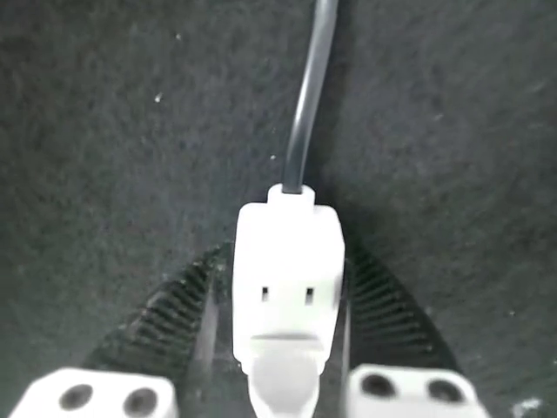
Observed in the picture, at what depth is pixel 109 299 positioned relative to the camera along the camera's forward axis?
0.143 meters

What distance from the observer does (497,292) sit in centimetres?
12.8

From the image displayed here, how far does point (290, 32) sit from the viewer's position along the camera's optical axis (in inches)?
3.63

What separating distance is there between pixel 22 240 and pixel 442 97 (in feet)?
0.443

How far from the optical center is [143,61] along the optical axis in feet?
0.322

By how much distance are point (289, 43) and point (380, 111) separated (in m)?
0.028

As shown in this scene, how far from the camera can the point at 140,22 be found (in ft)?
0.307

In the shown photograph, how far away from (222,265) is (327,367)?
7.0 cm

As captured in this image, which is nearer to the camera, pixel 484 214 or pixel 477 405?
pixel 477 405

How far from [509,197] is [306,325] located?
6.7 cm

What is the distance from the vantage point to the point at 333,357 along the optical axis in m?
0.150

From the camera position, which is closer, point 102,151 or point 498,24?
point 498,24

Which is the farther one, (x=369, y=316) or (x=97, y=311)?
(x=97, y=311)

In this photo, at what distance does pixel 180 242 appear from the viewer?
0.417 ft

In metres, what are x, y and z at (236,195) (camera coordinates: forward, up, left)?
(0.116, 0.002, 0.011)

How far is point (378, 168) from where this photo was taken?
0.109 meters

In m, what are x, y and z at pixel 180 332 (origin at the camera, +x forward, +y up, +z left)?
(0.092, -0.030, 0.022)

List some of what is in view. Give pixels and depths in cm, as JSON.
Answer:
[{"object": "socket", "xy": [287, 226], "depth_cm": 10.5}]
